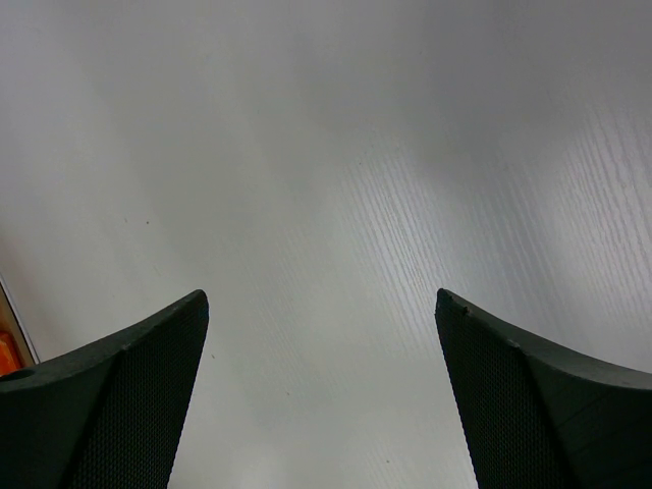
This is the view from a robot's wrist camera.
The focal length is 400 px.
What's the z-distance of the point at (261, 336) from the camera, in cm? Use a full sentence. From the viewpoint of this photo, the point at (261, 336) is 33cm away.
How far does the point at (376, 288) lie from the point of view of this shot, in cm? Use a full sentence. The point at (376, 288) is at a depth of 27cm.
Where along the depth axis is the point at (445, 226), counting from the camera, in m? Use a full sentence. The range from the camera to the point at (445, 226) is 0.24m.
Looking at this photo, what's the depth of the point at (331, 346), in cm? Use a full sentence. The distance from the camera to the point at (331, 346) is 30cm.
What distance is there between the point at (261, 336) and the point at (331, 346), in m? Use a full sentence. Between the point at (261, 336) and the point at (331, 346), the distance is 0.07m.
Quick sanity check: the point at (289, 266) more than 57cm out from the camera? No.
